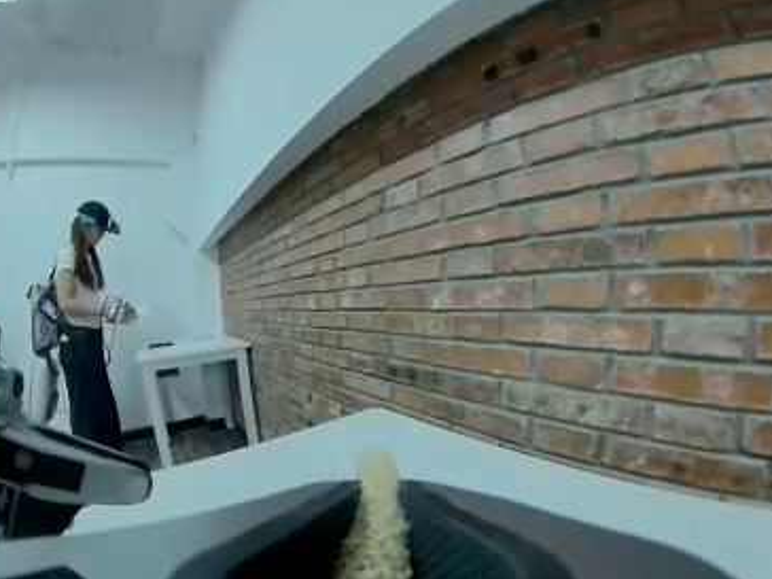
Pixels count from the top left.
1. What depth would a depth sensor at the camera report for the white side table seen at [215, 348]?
62.3 in.
